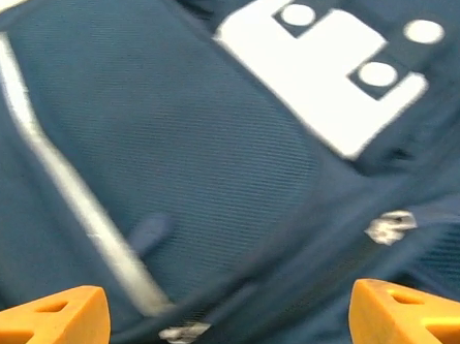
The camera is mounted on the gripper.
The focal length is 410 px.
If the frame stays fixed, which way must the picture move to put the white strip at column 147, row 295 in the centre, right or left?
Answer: Right.
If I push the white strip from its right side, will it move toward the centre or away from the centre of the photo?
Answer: Away from the centre.
